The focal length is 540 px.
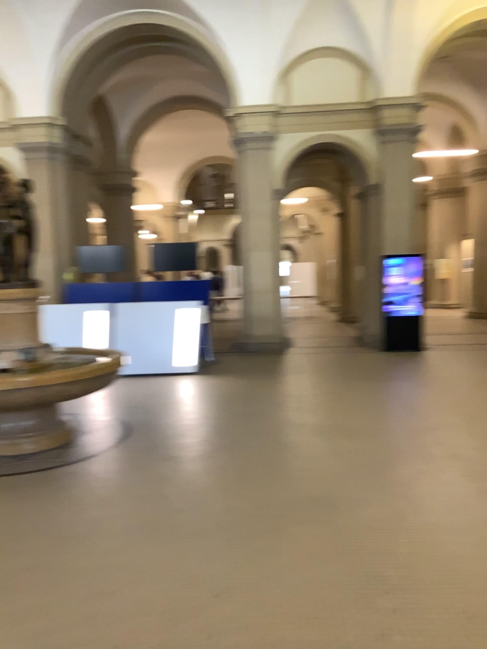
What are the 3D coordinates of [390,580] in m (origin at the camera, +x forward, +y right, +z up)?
(2.74, 0.75, -1.33)

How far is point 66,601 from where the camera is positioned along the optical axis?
2.66 m

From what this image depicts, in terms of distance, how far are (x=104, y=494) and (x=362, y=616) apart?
6.93ft

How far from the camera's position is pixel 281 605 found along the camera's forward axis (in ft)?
8.43

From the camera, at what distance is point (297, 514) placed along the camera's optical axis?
3502 millimetres

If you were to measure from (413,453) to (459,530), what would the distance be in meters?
1.31

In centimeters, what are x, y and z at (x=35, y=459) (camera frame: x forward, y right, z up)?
(460, -175, -120)

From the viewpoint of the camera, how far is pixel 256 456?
461 cm

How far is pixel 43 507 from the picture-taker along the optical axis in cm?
374

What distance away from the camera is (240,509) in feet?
11.8

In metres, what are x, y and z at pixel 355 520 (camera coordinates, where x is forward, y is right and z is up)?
(3.41, 0.71, -1.27)

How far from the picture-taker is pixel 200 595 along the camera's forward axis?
8.76ft

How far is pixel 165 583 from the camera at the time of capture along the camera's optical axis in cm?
278

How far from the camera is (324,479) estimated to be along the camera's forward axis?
4.08 meters
